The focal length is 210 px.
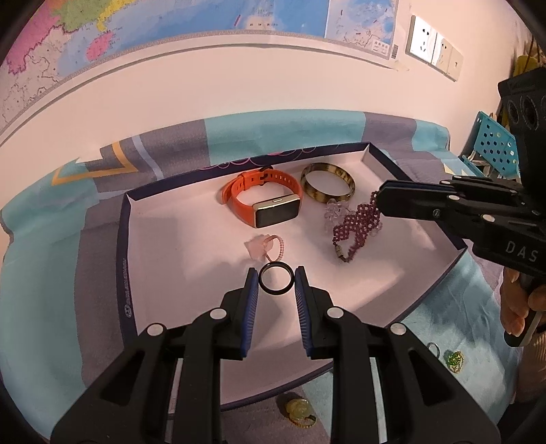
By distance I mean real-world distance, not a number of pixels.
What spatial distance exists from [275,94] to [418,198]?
8.91 inches

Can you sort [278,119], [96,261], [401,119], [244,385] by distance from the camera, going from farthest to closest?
[401,119] → [278,119] → [96,261] → [244,385]

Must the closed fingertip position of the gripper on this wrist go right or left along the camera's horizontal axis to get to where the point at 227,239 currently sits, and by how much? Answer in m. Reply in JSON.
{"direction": "left", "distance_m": 0.040}

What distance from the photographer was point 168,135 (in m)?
0.21

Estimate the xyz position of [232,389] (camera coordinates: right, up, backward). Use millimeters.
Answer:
(-27, -109, -100)

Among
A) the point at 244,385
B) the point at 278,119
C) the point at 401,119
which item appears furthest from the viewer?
the point at 401,119

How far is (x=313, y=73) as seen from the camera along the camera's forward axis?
0.23 metres

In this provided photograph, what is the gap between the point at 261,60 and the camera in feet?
0.66

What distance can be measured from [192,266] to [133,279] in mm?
50

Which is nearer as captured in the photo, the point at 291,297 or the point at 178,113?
the point at 291,297

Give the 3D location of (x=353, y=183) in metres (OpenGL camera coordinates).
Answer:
(0.087, 0.041, -0.222)

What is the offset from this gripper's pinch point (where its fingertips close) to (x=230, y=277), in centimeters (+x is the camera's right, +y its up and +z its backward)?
(-3.3, -0.8, -2.1)

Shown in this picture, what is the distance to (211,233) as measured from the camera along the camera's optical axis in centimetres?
17.5

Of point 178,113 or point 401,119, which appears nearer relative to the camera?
point 178,113

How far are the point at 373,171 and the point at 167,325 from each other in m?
0.29

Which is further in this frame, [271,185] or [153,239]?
[271,185]

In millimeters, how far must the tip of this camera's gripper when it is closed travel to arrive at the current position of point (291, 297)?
29

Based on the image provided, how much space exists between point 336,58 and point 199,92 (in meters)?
0.20

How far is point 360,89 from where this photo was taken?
0.27 meters

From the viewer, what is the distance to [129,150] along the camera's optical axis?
0.655 ft

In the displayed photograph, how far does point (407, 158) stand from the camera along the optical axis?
288 millimetres

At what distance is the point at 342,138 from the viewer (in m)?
0.31

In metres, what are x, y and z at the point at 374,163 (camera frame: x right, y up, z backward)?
(0.134, 0.077, -0.254)

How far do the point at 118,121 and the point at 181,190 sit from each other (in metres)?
0.14

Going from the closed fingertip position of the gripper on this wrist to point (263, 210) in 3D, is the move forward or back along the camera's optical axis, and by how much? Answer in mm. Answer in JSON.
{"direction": "forward", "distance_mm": 38}

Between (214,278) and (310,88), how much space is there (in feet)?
0.88

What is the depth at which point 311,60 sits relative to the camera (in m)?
0.22
